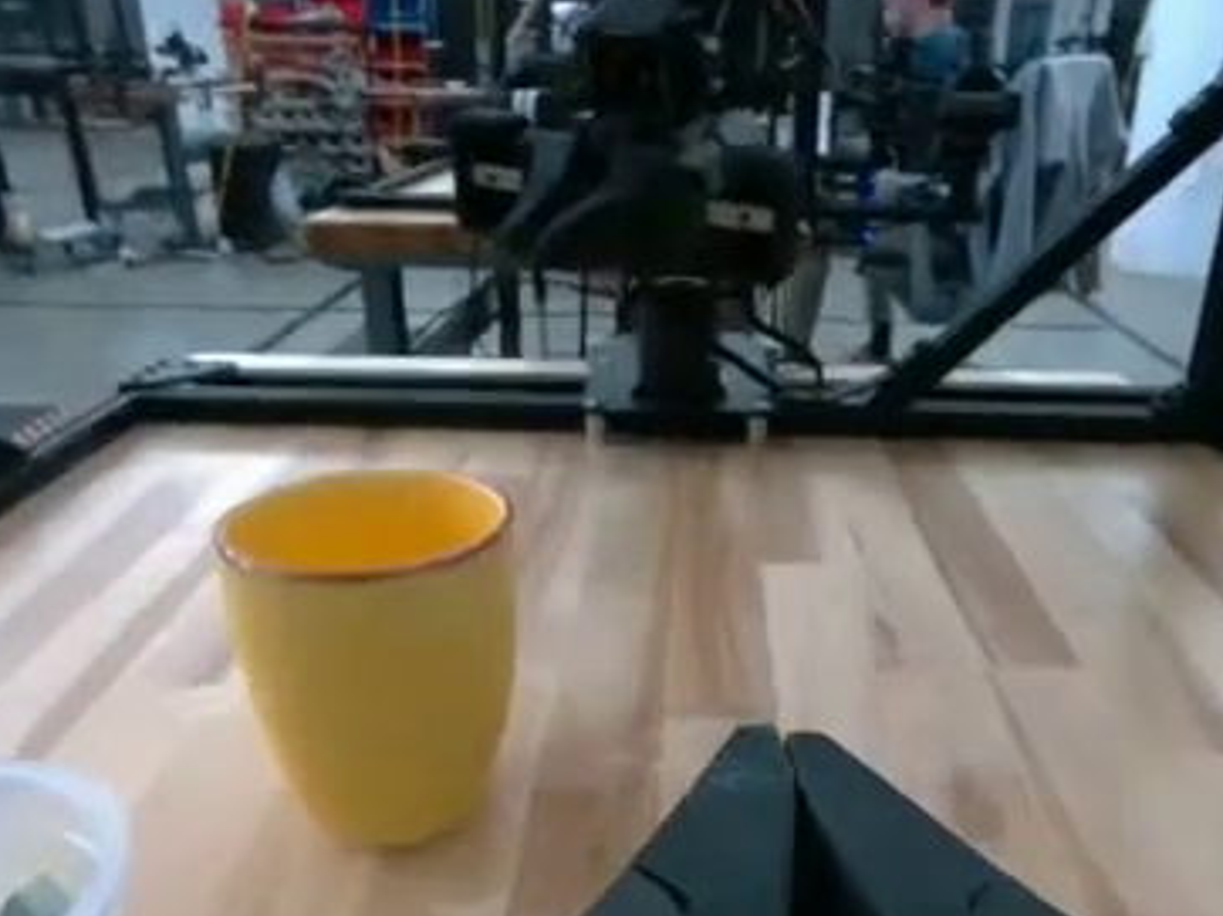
How wide is the cup seen at (373, 643) where the fingers would close on it?
Answer:
3.2 inches.
how long the cup seen at (373, 643) is?
Answer:
4.7 inches.
If I'm looking through this camera, how far away is the cup seen at (373, 643)?
Answer:
11.9 inches.
